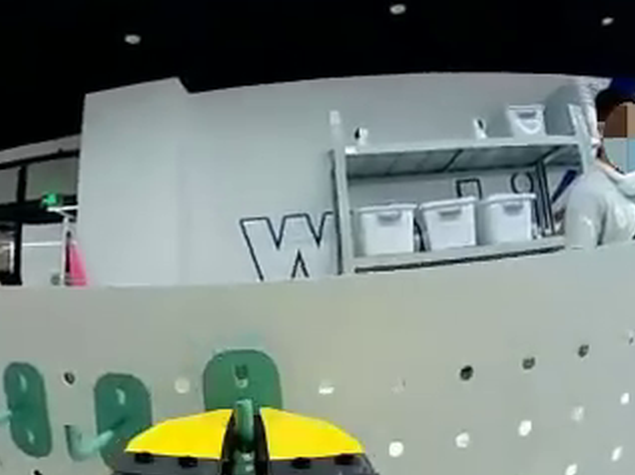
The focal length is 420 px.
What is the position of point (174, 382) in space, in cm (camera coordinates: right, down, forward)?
(-5.1, 5.5, 14.4)

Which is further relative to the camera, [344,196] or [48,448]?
[344,196]

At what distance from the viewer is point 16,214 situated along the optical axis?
10.323 feet

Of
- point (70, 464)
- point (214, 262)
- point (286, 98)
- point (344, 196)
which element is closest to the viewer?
point (70, 464)

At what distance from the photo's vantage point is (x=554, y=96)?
7.569 ft

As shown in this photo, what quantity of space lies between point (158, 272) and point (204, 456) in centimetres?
267.6

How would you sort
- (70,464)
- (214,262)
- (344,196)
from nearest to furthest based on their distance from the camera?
(70,464) → (344,196) → (214,262)

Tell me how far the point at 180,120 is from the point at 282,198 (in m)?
0.907

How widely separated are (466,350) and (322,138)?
273.6cm

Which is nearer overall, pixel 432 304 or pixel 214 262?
pixel 432 304

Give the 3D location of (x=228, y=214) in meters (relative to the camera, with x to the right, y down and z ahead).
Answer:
(-0.576, -0.149, 2.707)

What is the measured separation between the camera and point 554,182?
2.746 meters

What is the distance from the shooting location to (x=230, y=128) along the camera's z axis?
2.795 meters

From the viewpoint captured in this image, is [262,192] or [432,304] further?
[262,192]

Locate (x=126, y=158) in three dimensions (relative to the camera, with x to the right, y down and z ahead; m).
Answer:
(-1.304, -0.544, 2.664)

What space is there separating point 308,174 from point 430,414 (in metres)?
2.659

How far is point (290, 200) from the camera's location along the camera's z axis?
2731mm

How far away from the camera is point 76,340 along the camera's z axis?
0.481 ft

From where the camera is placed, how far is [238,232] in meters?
2.694

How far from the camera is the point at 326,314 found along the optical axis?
0.477ft

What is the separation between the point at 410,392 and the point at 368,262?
194.6 cm

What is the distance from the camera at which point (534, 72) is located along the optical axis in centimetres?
284.8

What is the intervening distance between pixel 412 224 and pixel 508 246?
55.9cm
